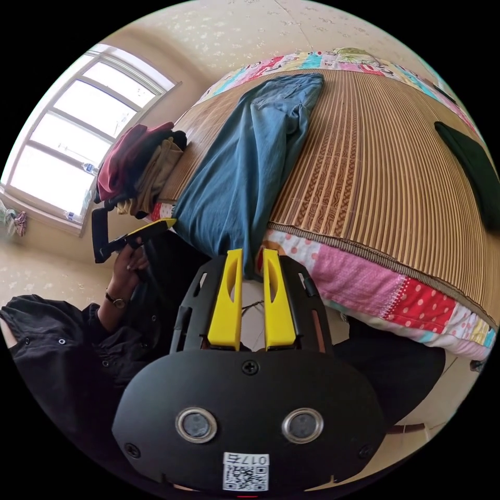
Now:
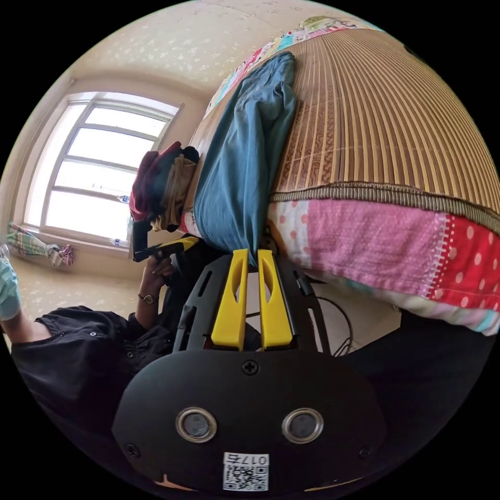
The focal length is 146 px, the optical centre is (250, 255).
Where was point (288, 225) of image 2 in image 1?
[298, 256]
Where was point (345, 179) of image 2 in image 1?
[351, 238]
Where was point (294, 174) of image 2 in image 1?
[310, 215]
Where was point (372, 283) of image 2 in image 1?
[350, 306]
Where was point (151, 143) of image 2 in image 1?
[133, 113]
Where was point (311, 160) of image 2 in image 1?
[328, 211]
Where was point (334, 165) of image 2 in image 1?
[345, 224]
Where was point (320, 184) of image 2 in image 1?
[333, 235]
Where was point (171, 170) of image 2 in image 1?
[156, 152]
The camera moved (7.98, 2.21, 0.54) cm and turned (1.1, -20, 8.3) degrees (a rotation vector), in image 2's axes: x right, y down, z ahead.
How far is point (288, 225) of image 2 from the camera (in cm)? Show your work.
In image 1: (298, 256)
Lens distortion: small
Corrected for the turn = (298, 256) rotated by (-1.1, 20, -8.3) degrees = (364, 247)
Disparity in x = 364 - 288 = 76 px
Pixels from centre = 364 - 250 = 114 px
Depth = (focal length * move right - pixels from centre * move ahead) / disparity = (146 * 7.98 - 114 * 0.54) / 76 = (1165.08 - 61.56) / 76 = 1103.52 / 76 = 14.5 cm
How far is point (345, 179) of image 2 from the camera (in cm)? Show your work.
In image 1: (351, 238)
Lens distortion: too large to triangulate
Depth by eye ≈ 9.1 cm
